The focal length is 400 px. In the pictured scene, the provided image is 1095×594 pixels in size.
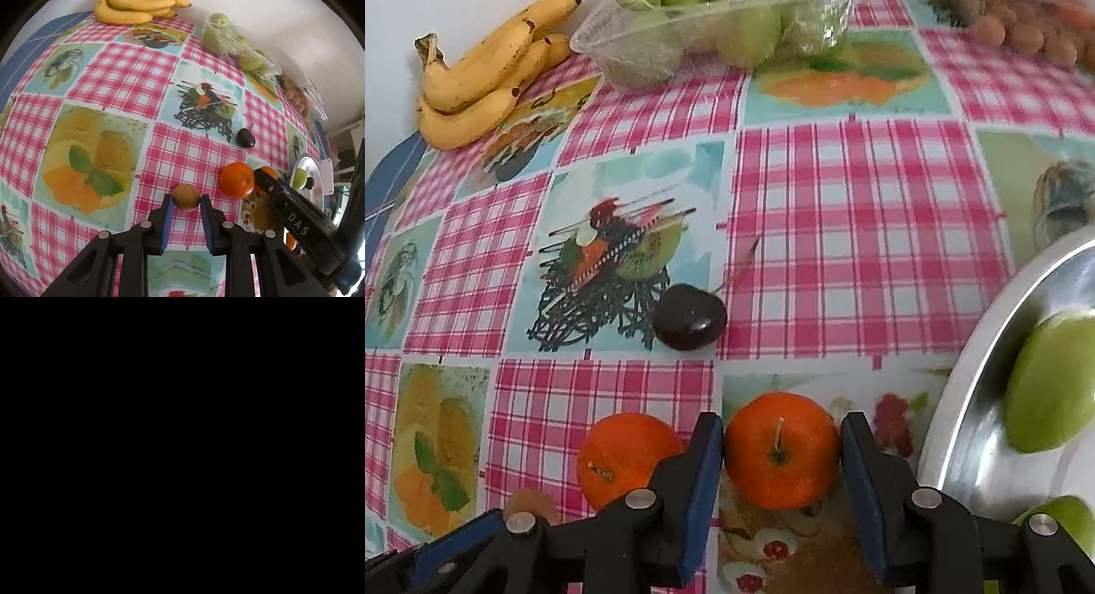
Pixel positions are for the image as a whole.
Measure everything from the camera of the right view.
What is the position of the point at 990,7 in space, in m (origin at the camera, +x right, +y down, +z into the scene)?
(0.187, -0.228, 0.196)

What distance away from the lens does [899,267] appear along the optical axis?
6.02 inches

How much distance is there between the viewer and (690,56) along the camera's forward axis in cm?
22.4

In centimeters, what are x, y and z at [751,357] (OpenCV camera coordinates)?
(0.8, 2.3, 15.4)

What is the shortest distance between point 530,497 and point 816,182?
20.0 cm

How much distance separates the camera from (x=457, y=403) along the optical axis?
18.8 centimetres

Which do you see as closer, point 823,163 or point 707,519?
point 707,519

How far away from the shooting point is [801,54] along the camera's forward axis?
215mm

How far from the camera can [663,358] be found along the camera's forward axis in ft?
0.538

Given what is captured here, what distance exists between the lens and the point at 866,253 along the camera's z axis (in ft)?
0.523

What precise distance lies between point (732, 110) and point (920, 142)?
0.108 m

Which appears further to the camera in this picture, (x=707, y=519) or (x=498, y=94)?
(x=498, y=94)

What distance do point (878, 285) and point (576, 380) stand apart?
13.8 centimetres

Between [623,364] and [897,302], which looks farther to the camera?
[623,364]

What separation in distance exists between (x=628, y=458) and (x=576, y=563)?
0.170 feet

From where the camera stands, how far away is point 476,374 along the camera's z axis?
19.2cm

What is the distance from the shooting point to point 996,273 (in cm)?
14.0

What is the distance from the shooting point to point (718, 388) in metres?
0.152

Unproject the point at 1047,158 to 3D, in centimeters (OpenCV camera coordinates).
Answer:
(16.4, -7.8, 15.3)

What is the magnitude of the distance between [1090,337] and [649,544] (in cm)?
13.7

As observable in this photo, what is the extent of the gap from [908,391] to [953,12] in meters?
0.312

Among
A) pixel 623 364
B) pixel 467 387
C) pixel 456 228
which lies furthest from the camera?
pixel 456 228

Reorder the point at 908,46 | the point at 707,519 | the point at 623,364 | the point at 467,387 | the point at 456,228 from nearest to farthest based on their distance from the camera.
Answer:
the point at 707,519, the point at 623,364, the point at 467,387, the point at 908,46, the point at 456,228
